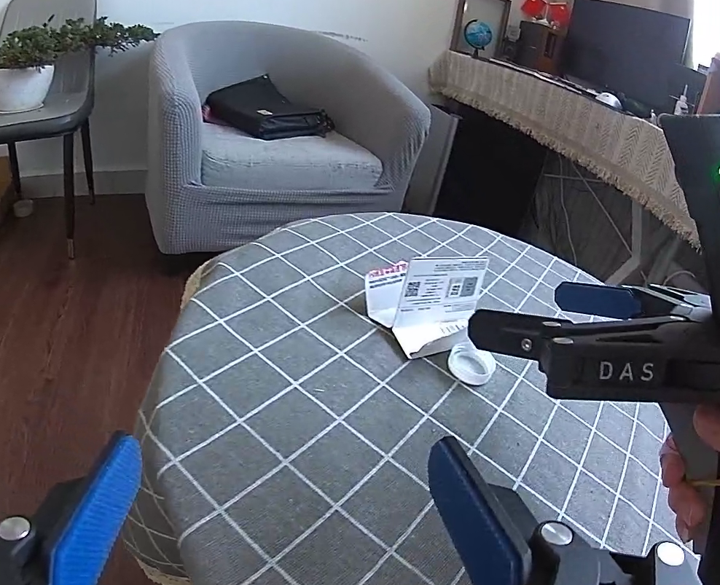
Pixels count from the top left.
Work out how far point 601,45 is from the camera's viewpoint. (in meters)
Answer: 1.333
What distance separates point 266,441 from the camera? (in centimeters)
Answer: 20.4
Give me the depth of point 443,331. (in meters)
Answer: 0.309
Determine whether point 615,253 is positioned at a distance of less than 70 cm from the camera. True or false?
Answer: False
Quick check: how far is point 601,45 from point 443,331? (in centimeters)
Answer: 166.5
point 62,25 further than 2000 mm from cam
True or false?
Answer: False
